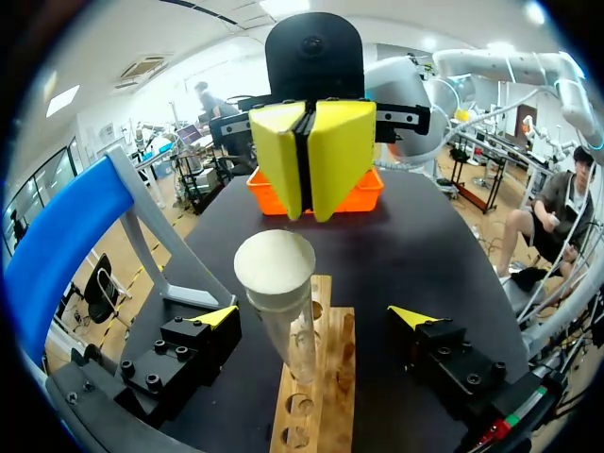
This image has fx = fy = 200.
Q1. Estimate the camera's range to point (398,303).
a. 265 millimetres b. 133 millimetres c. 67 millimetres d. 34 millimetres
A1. a. 265 millimetres

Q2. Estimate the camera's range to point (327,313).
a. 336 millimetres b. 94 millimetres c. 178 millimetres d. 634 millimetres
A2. c. 178 millimetres

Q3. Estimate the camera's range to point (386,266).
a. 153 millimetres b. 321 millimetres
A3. b. 321 millimetres

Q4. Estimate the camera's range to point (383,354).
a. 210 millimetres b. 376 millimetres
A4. a. 210 millimetres

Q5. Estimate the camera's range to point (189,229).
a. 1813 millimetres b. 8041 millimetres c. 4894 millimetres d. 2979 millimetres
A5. a. 1813 millimetres

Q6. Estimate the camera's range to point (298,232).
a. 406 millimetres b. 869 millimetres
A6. a. 406 millimetres

